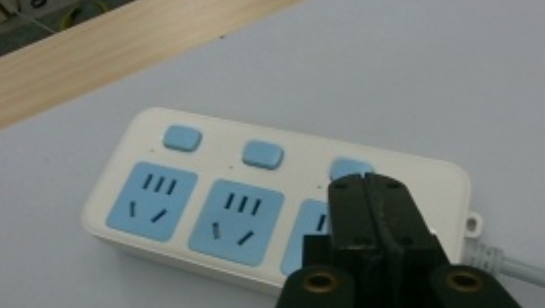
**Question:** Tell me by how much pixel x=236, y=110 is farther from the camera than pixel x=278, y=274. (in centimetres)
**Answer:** 8.6cm, approximately.

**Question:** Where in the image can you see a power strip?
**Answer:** x=203, y=203

